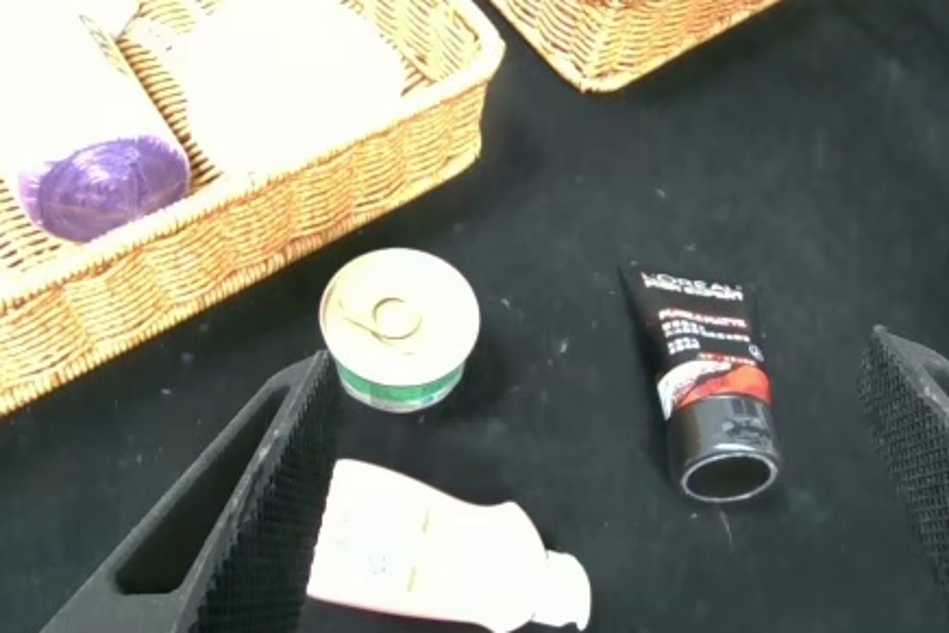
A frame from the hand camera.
(1) Turning the picture a quarter turn clockwise, is the tube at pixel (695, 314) then above or below the bottle at pixel (423, 555)?
Solution: Below
(2) Would pushing the bottle at pixel (423, 555) to the right, as seen from the camera, move it toward the tube?
Solution: Yes
